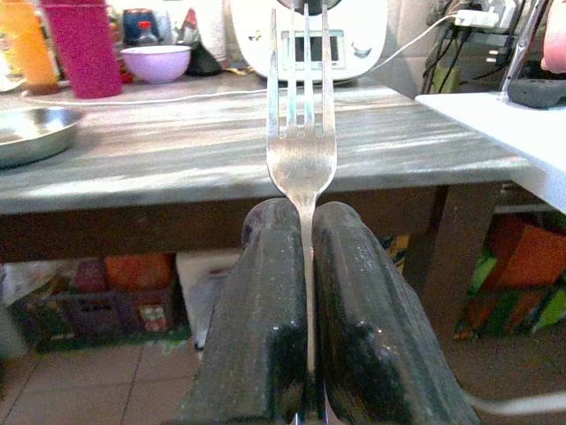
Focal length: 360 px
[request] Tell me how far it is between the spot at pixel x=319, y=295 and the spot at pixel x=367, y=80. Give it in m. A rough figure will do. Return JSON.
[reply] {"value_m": 0.72}
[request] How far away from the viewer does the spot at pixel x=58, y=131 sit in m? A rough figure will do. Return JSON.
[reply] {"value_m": 0.37}
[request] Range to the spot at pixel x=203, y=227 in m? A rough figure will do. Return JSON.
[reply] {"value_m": 0.37}
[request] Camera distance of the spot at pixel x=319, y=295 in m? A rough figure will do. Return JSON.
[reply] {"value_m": 0.07}
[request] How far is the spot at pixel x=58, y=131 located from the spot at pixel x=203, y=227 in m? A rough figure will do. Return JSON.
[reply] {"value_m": 0.18}
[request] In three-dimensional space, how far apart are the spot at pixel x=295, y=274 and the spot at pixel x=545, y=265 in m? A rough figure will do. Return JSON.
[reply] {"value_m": 1.03}
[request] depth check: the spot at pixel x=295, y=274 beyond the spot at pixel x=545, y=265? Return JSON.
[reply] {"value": false}
